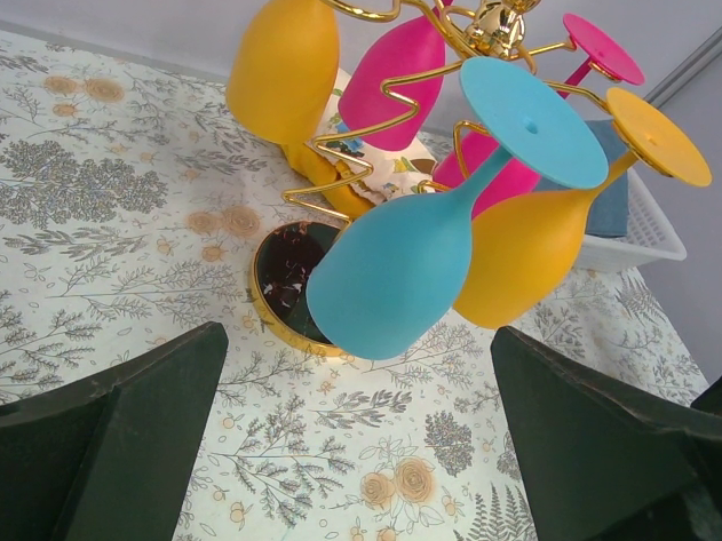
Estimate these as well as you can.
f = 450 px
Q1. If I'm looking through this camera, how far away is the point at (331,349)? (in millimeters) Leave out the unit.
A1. 429

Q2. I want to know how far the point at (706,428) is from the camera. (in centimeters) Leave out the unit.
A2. 6.6

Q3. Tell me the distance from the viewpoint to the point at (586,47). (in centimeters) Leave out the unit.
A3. 30.0

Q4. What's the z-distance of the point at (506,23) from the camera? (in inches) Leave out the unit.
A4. 9.7

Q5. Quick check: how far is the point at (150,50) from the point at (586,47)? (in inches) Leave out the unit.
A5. 20.6

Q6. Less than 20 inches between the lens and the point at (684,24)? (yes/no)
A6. No.

